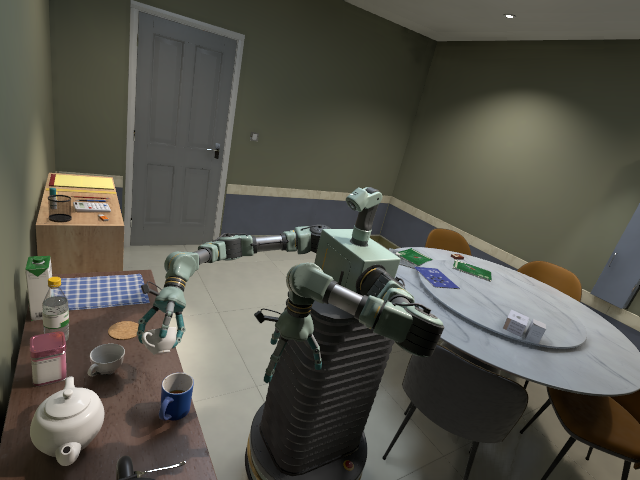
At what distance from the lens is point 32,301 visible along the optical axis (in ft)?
3.835

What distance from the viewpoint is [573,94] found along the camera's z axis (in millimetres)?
3113

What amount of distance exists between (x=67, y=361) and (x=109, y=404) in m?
0.223

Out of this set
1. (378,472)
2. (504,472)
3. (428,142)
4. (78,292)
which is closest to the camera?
(78,292)

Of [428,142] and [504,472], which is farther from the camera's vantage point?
[428,142]

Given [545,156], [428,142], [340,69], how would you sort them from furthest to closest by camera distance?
[428,142], [340,69], [545,156]

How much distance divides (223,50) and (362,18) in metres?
1.504

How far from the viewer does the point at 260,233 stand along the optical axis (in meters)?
4.148

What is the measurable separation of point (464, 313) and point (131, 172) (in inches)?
114.84

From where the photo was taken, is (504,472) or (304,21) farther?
(304,21)

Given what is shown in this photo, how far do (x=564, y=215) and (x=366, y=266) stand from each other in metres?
2.822

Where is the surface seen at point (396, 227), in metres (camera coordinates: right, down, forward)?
(1.026, -0.168, 4.883)

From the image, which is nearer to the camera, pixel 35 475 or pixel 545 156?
pixel 35 475

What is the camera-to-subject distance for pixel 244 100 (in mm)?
3458

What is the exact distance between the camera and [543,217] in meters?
3.327

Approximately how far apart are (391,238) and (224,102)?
9.018 feet

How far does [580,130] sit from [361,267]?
2969 millimetres

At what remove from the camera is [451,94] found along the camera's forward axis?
4.139m

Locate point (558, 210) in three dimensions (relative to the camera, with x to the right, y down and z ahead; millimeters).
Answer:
(2109, -261, 3221)

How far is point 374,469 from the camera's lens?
186.2 centimetres

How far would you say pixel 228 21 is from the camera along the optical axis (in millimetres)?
3121

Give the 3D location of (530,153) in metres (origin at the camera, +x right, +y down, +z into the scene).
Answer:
(1.975, -0.812, 3.417)

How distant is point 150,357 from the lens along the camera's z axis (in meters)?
1.158
